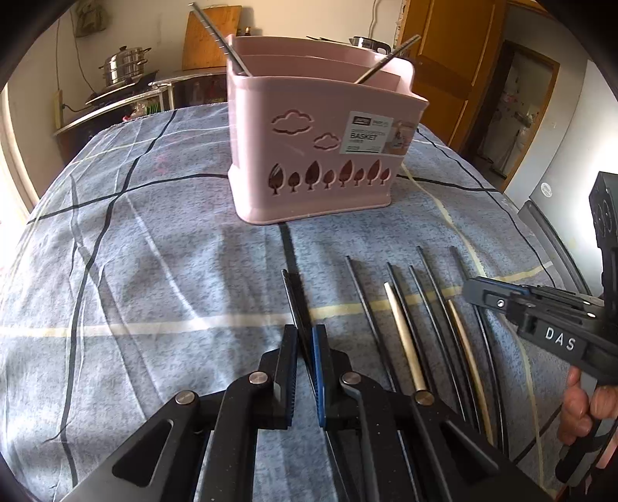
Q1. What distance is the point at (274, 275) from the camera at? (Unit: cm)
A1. 15.0 cm.

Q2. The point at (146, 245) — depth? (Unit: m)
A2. 0.149 m.

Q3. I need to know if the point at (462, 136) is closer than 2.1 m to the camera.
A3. Yes.

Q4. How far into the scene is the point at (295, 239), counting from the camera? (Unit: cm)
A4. 16.9 cm.

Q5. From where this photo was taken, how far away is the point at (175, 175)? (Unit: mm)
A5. 203 mm.

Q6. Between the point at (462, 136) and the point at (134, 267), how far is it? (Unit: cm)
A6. 201.8 cm.

